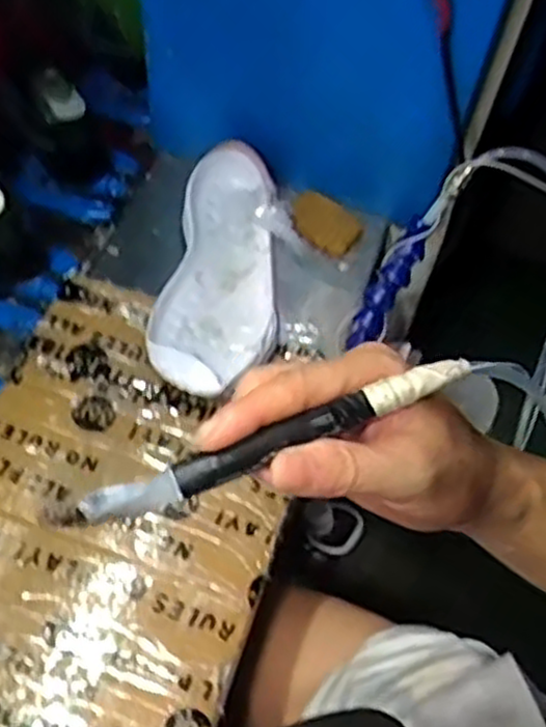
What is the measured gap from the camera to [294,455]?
30.9cm

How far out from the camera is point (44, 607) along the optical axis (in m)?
0.541

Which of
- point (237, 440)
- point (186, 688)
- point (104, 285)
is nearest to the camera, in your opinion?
point (237, 440)

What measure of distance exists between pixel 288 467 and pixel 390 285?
0.318 metres

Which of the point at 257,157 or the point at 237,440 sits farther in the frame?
the point at 257,157

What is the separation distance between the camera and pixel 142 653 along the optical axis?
1.747 ft

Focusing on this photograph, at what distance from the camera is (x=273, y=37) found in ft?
2.152

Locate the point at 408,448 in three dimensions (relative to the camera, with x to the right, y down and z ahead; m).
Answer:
(0.056, 0.035, 0.330)

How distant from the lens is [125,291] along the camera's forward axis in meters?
0.675

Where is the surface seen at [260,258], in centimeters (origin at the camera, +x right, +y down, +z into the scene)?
(-1.1, -9.0, 68.5)

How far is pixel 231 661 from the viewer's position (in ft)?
1.772

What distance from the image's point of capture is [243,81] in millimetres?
698

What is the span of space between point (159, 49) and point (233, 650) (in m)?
0.496

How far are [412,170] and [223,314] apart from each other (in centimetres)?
21.3

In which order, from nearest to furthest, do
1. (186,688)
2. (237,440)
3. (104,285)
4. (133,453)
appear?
(237,440), (186,688), (133,453), (104,285)

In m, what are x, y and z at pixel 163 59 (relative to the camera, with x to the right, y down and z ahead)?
(-0.096, -0.267, 0.698)

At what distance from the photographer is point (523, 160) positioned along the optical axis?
22.20 inches

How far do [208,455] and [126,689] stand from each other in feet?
0.934

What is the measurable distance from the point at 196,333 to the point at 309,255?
134 mm

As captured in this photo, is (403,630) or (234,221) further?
(234,221)

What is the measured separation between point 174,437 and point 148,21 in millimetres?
353

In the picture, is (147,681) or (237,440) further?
(147,681)

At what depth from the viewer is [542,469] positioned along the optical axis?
37.5 cm
